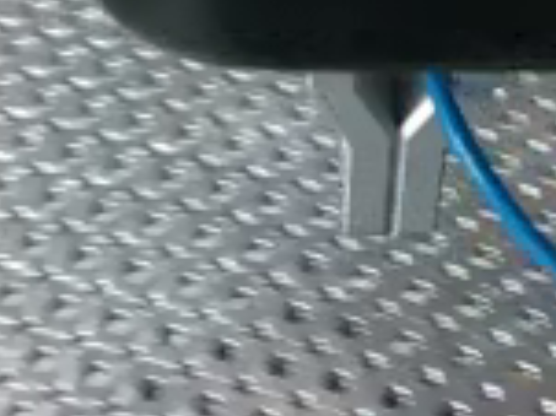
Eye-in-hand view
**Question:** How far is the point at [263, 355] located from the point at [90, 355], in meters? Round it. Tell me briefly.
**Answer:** Approximately 0.06 m.

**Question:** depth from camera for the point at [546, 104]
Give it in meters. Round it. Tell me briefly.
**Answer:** Close to 0.43 m.

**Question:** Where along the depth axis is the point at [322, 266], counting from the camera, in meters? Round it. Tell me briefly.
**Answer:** 0.41 m, roughly.

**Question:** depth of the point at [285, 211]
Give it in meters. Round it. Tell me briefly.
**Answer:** I'd estimate 0.42 m.

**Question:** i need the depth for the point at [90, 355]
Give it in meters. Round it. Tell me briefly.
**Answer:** 0.39 m or so.

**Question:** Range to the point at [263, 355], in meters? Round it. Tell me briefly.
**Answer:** Roughly 0.39 m from the viewpoint.

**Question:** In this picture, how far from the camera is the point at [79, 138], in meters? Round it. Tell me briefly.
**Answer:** About 0.43 m.

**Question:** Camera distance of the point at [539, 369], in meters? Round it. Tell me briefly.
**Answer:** 0.38 m or so.

